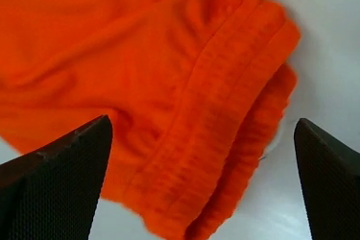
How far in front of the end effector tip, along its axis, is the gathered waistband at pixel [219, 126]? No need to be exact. 5 cm.
